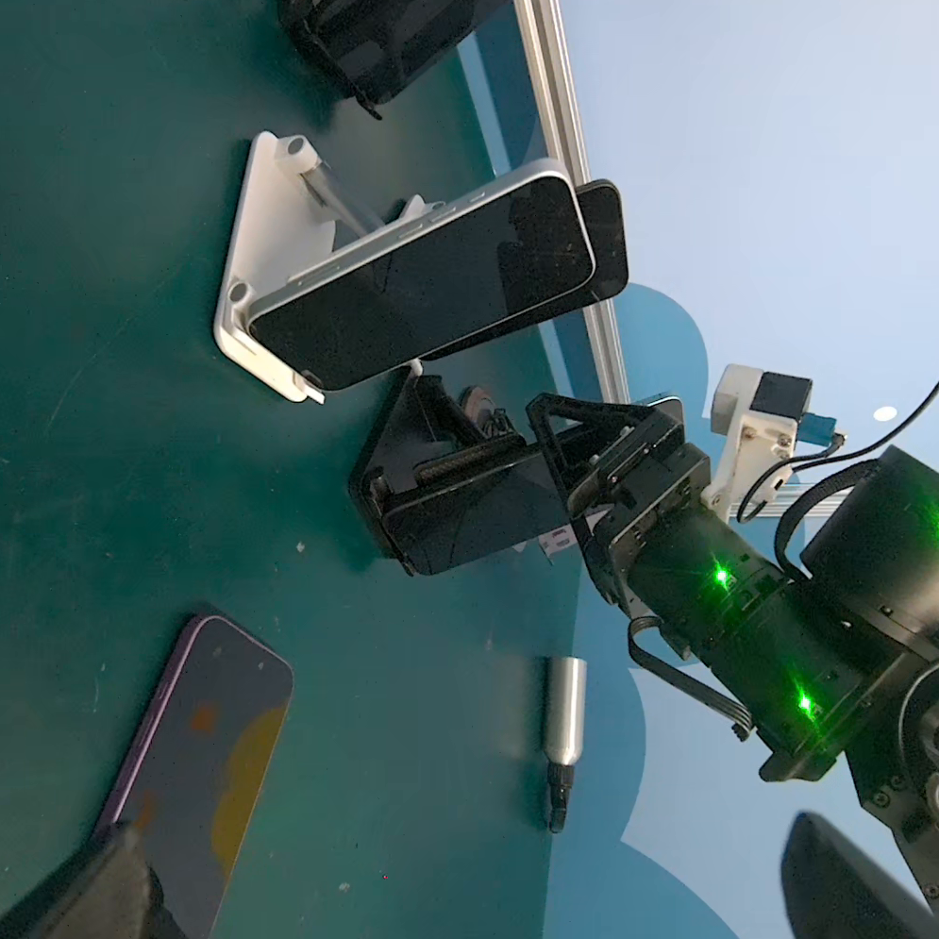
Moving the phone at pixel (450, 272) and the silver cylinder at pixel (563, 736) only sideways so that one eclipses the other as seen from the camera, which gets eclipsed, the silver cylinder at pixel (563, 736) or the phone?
the silver cylinder

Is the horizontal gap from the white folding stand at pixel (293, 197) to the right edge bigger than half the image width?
yes

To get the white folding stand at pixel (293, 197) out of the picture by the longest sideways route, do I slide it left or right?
right

